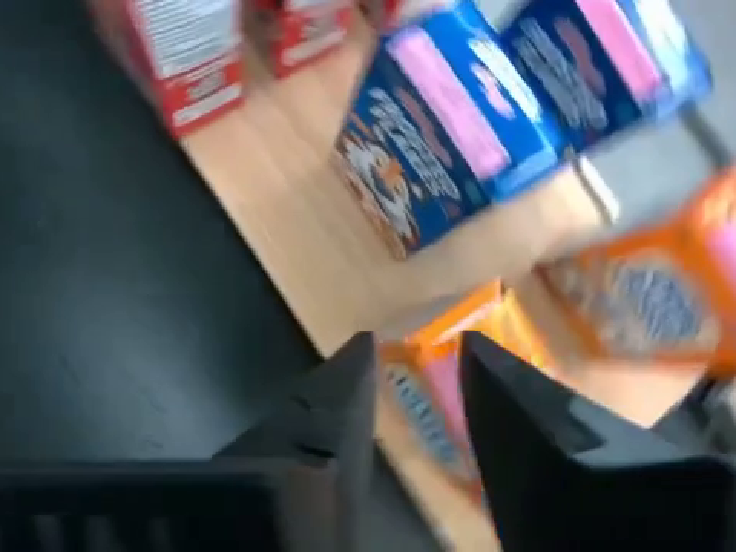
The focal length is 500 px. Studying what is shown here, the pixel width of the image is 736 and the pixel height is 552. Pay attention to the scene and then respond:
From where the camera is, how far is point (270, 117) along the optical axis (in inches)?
11.10

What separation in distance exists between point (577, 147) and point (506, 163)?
79 millimetres

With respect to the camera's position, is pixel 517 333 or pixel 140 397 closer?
pixel 517 333

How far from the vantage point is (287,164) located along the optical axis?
0.920 ft

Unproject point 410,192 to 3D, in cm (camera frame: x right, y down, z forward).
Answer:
(1.9, -3.7, 21.9)

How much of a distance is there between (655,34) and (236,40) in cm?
17.0

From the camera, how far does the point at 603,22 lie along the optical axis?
0.185m

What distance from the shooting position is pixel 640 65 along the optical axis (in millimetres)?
184

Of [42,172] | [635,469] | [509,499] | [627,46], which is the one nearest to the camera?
[635,469]

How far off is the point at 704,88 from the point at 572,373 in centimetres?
16.9

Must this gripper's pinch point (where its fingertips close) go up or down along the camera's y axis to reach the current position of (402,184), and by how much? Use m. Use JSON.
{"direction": "up", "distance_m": 0.058}

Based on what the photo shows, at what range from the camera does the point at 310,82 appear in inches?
11.37

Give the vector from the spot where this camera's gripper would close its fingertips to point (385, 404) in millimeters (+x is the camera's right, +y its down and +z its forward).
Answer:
(-4, 52, 165)

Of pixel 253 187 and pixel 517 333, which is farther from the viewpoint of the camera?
pixel 253 187

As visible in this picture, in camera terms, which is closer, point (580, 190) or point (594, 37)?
point (594, 37)

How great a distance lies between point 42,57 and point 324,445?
0.348 meters

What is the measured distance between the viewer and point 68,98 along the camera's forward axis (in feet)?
1.004

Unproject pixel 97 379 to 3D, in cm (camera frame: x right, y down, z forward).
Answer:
(-15.4, 5.9, 28.7)

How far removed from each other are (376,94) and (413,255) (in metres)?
0.093

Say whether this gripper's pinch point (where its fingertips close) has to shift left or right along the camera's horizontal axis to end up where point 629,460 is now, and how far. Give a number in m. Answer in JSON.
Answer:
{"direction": "right", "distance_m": 0.017}

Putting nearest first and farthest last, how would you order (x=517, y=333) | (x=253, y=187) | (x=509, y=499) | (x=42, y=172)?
(x=509, y=499)
(x=517, y=333)
(x=253, y=187)
(x=42, y=172)

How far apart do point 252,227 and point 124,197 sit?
93 mm

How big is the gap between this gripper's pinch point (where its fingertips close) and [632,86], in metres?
0.147

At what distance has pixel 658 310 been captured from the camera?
0.224m

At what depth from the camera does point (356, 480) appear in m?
0.079

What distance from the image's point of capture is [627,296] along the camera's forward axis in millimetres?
237

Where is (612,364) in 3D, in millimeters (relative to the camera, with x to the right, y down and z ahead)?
(141, 51, 283)
